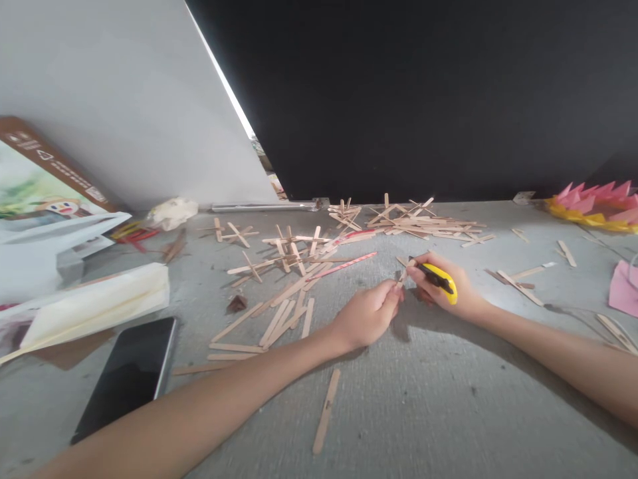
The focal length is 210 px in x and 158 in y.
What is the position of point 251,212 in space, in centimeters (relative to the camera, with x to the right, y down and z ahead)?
(-18.7, -10.6, 67.3)

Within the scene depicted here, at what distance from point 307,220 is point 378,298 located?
371mm

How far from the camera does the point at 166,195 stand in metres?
0.69

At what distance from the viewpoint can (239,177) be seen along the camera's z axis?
0.60m

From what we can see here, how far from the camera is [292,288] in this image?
41.5 centimetres

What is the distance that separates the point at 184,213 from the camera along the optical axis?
68.3 centimetres

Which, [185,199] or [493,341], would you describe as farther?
[185,199]

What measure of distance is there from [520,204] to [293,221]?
2.093ft

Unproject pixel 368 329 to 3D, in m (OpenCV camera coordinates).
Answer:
(0.064, 0.154, 0.266)

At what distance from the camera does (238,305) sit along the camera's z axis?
15.87 inches

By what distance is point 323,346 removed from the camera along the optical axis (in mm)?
270

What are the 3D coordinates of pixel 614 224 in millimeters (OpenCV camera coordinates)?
(658, -45, 342)

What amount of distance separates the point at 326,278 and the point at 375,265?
10.5 centimetres

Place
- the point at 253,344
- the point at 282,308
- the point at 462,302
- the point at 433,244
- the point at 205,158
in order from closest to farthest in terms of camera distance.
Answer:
1. the point at 462,302
2. the point at 253,344
3. the point at 282,308
4. the point at 433,244
5. the point at 205,158

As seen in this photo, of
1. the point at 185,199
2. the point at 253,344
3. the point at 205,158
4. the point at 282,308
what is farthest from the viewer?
the point at 185,199

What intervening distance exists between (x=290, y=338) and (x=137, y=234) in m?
0.59

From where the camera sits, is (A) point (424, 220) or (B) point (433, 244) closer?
(B) point (433, 244)

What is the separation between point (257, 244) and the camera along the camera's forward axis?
543mm

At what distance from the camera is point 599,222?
35.7 cm

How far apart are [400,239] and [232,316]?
38.0 cm

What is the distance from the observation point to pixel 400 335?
30.0 centimetres

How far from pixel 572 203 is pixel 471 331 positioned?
1.589 ft
